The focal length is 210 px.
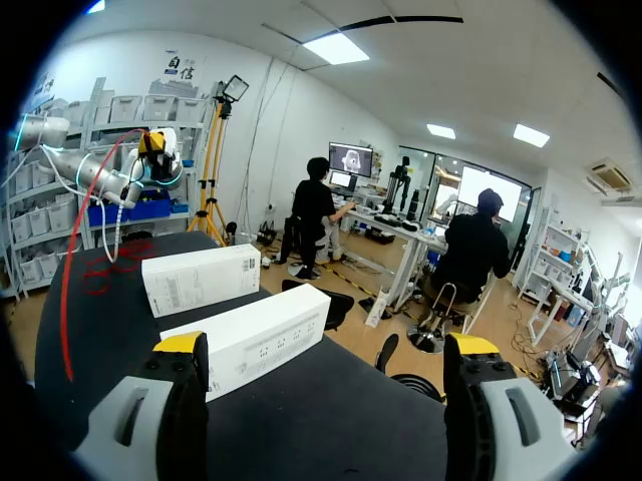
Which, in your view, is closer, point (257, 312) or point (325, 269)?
point (257, 312)

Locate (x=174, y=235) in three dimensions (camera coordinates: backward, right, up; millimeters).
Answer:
(-692, -615, 38)

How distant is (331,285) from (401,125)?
13.904 feet

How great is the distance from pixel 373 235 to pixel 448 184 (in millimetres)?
2997

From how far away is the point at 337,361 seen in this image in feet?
1.158

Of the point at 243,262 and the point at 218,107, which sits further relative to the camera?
the point at 218,107

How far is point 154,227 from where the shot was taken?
68.34 inches

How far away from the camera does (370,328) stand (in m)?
1.611

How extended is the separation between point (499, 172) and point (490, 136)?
2041mm

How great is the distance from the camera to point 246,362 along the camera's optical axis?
0.247 metres

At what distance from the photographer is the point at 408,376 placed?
74.6 centimetres

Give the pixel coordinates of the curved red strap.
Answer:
(66, 281)

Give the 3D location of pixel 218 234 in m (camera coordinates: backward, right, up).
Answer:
(-1.825, -1.029, 0.099)

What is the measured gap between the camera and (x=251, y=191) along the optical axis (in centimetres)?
268.3

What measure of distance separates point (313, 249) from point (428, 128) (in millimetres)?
3974

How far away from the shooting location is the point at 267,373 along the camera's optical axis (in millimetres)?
293

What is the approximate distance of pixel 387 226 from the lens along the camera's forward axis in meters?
1.766

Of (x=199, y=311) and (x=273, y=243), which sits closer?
(x=199, y=311)
